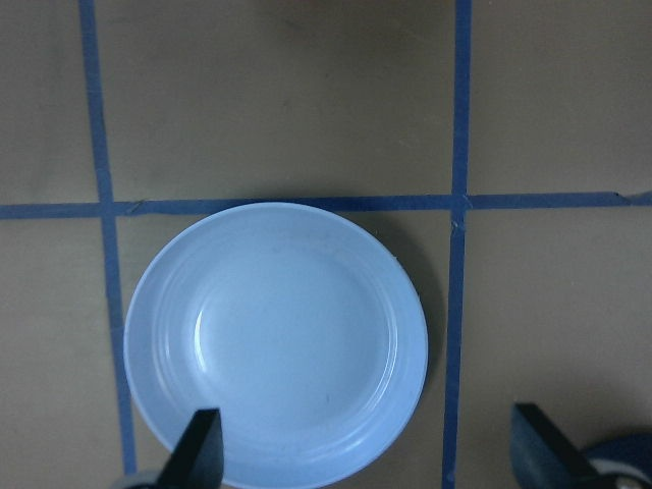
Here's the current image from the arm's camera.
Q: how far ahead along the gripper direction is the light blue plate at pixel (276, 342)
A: around 0.168 meters
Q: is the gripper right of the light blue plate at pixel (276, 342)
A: yes
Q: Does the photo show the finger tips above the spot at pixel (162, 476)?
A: yes
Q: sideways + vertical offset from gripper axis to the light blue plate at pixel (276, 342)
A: left: 0.049 meters and down: 0.026 meters
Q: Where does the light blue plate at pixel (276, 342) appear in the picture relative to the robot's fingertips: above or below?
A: above
